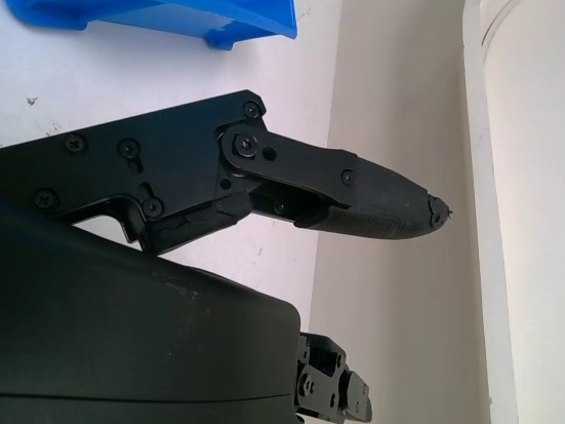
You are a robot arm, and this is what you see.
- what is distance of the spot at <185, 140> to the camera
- Approximately 0.081 m
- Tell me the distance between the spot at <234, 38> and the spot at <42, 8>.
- Approximately 0.155 m
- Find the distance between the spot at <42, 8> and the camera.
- Approximately 0.186 m
